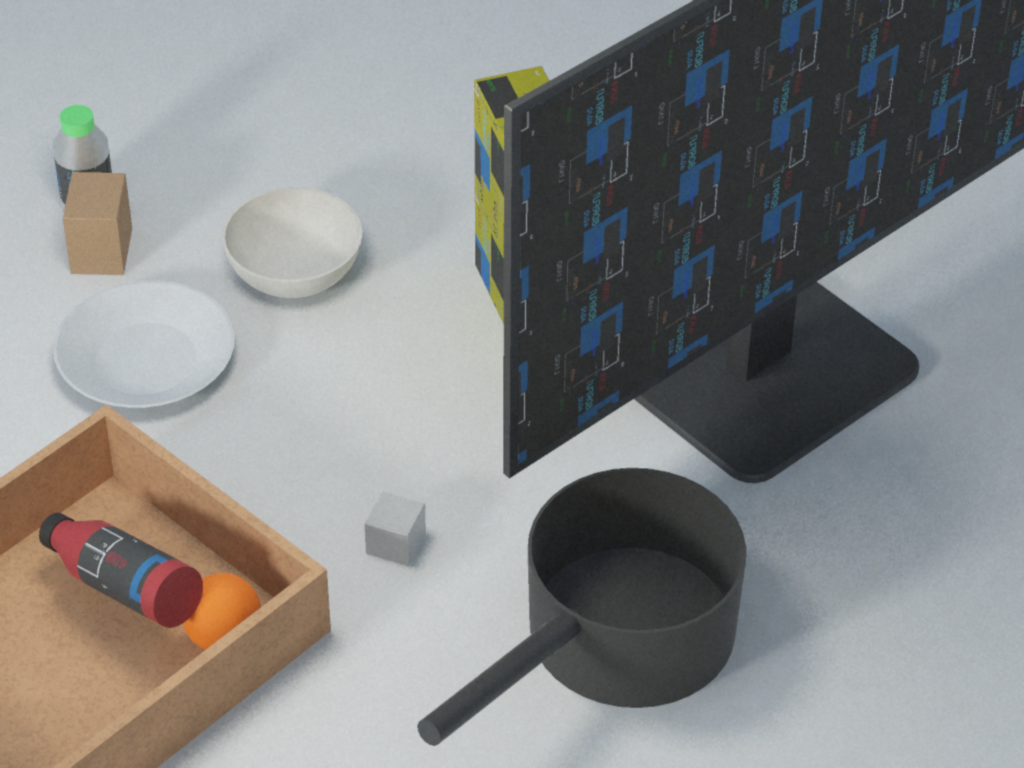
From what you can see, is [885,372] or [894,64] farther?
[885,372]

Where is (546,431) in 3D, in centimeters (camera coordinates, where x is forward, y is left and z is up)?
(221.2, -2.7, -3.8)

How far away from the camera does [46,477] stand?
2269 mm

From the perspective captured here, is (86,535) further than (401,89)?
No

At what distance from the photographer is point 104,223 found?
246.7cm

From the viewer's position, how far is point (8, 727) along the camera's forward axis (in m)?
2.153

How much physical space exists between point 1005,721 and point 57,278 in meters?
0.934

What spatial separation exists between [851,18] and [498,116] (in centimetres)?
32.4

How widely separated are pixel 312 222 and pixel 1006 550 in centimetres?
69.7

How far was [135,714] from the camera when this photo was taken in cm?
207.2

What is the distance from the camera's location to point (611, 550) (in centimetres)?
228.1

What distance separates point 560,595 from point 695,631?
16.3cm

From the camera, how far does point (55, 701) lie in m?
2.171

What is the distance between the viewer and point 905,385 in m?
2.414

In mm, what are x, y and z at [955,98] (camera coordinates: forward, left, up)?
(2361, -375, 242)

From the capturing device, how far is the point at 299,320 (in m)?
2.473

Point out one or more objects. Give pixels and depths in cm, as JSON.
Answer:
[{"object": "box", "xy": [97, 223], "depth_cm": 246.7}, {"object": "bowl", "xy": [292, 241], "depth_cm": 253.6}]
